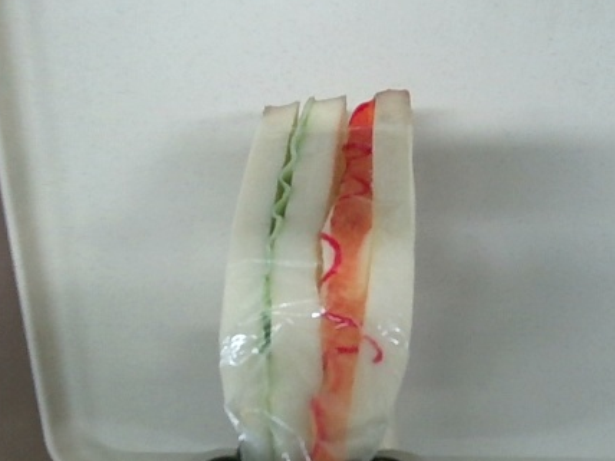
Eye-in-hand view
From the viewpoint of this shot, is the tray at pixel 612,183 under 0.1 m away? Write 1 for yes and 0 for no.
0
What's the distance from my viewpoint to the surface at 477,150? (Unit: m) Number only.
0.225
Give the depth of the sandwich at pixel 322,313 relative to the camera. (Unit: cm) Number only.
12.5
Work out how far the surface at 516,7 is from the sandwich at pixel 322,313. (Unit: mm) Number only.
154
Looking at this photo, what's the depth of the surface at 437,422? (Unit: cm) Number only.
26.5
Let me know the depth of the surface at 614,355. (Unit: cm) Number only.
25.0
